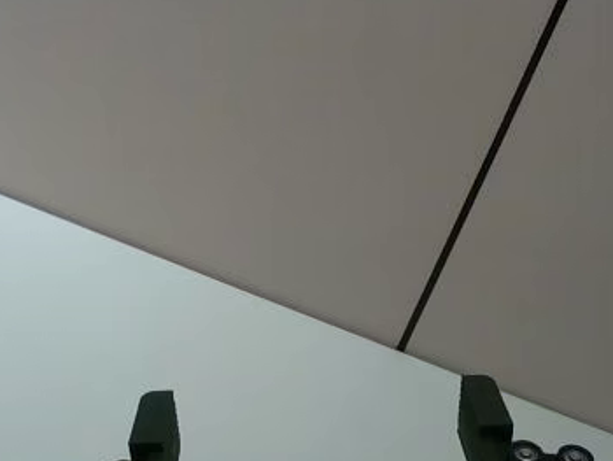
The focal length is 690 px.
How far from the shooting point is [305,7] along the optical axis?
1.031ft

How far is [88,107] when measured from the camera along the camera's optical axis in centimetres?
37.0

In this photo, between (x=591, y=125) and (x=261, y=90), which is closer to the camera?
(x=591, y=125)

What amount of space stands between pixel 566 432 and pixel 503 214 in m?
0.127

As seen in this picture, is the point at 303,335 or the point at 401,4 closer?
the point at 401,4

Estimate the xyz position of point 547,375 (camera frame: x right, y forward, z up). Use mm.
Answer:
(130, 375, -78)

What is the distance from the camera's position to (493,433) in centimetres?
16.0

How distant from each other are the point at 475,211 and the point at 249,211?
0.119 m

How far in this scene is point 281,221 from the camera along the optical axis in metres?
0.372

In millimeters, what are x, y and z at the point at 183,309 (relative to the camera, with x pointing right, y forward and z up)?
(-65, 364, -41)

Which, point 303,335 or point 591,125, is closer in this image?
point 591,125

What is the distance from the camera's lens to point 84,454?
289 millimetres

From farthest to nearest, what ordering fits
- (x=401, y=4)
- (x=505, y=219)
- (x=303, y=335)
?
(x=303, y=335) → (x=505, y=219) → (x=401, y=4)

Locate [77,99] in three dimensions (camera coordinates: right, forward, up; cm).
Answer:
(-12.4, 36.9, 7.1)

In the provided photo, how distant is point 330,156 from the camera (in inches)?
13.64

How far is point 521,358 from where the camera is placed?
373 millimetres

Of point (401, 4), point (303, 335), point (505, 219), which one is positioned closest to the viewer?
point (401, 4)

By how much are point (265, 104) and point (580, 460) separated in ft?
0.776

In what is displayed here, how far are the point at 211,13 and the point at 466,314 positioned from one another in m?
0.203

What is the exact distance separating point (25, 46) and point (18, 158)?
0.069 meters

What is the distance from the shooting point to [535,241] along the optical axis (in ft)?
1.110

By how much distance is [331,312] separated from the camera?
391 mm

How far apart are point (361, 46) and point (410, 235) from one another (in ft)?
0.329
